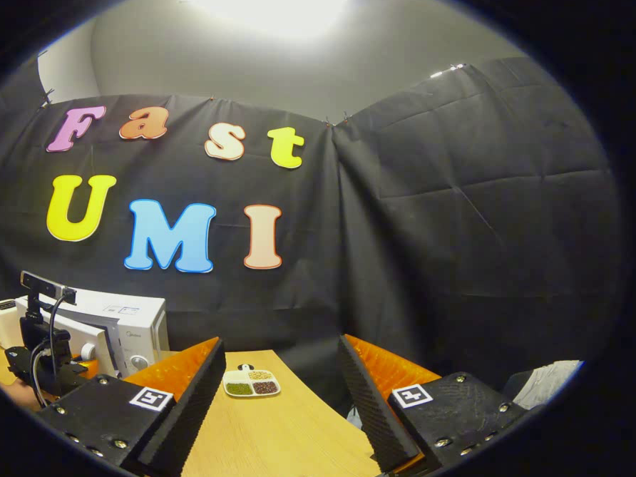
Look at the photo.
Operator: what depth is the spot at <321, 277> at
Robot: approx. 1.013 m
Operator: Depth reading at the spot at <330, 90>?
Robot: approx. 1.409 m
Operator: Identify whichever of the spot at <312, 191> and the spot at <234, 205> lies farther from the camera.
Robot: the spot at <312, 191>
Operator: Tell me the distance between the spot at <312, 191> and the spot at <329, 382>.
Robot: approx. 1.051 m
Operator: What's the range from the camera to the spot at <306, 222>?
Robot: approx. 1.066 m
